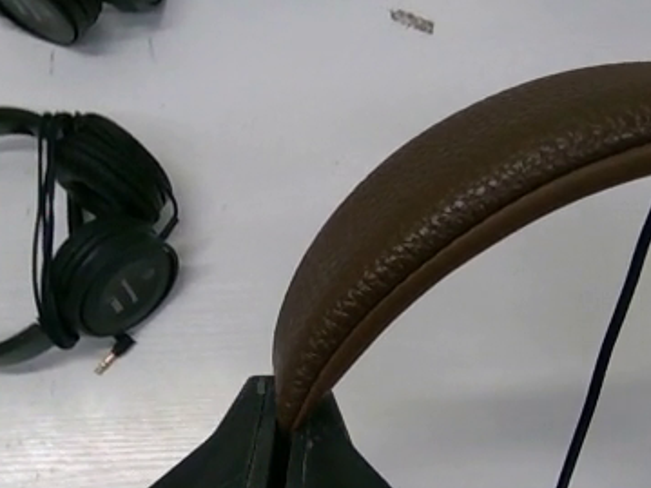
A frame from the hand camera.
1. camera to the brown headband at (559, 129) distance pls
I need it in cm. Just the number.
10.6
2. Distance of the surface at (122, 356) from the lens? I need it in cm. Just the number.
40.8
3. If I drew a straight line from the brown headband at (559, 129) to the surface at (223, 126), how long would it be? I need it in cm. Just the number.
37.2
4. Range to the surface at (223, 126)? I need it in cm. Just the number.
46.0
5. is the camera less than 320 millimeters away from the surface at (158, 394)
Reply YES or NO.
NO
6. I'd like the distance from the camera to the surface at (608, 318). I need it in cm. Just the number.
42.7
